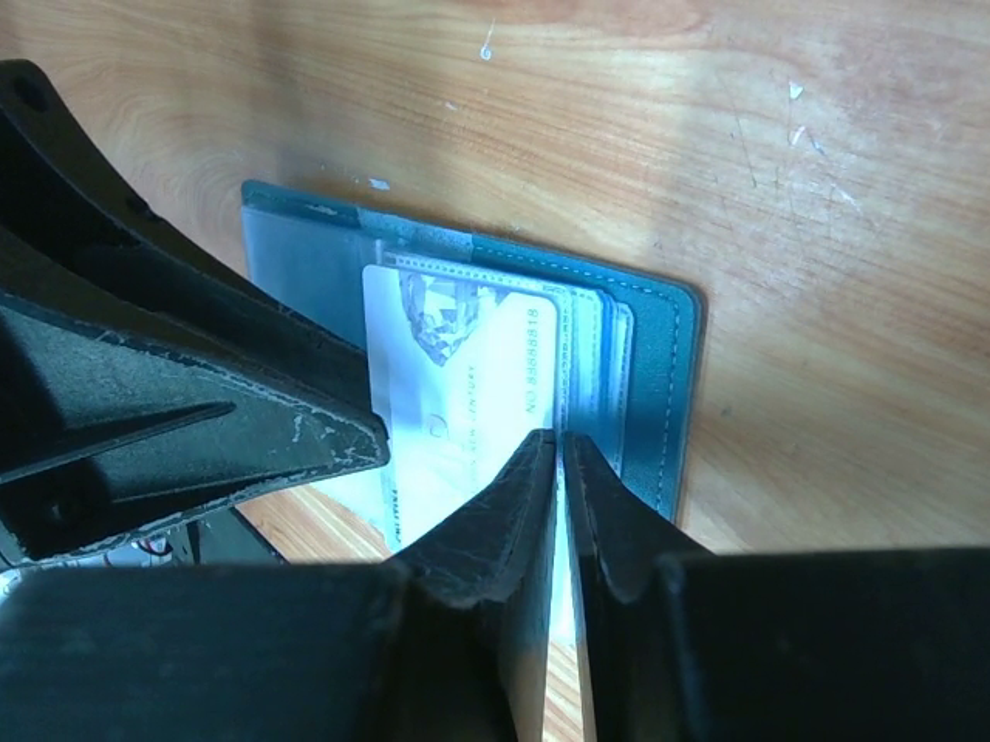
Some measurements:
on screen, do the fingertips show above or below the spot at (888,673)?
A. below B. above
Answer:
B. above
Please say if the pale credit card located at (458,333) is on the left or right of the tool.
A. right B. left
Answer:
B. left
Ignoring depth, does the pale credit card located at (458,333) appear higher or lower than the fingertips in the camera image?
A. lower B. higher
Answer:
B. higher
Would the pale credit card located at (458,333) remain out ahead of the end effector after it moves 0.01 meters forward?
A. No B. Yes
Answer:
B. Yes
